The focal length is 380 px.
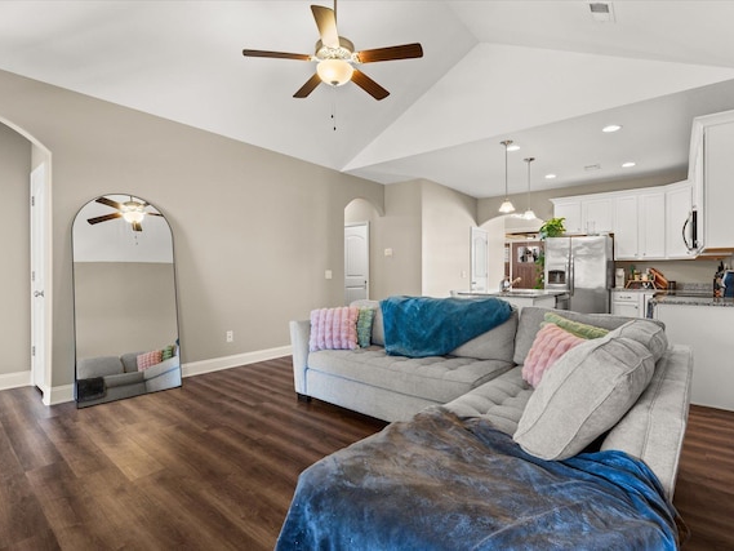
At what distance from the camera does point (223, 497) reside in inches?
76.6

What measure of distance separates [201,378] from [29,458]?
1799 mm

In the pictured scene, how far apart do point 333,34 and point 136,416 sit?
10.6ft

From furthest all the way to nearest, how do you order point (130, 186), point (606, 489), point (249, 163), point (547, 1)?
point (249, 163)
point (130, 186)
point (547, 1)
point (606, 489)

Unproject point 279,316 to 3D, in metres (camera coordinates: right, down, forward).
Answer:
(-1.18, 0.56, 5.17)

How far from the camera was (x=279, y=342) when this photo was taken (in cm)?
515

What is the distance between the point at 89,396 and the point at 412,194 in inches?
202

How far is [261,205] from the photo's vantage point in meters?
4.95

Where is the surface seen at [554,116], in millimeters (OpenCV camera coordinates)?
(1932, -1640, 3975)

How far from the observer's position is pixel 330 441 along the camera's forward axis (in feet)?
8.39

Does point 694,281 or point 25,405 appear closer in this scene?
point 25,405

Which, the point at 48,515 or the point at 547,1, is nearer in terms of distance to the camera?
the point at 48,515

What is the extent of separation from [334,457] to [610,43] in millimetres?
4002

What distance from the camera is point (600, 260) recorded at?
18.6 feet

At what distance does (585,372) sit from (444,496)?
0.59 metres

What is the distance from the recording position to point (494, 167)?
573cm

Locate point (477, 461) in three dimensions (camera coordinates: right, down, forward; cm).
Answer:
(36, 61, 125)

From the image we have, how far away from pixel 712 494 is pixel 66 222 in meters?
4.98

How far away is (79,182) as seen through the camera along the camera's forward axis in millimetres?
3519

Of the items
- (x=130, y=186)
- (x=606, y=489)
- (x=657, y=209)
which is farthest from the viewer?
(x=657, y=209)

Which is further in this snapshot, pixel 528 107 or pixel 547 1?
pixel 528 107

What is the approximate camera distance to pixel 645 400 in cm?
131

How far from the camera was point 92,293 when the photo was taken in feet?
11.8
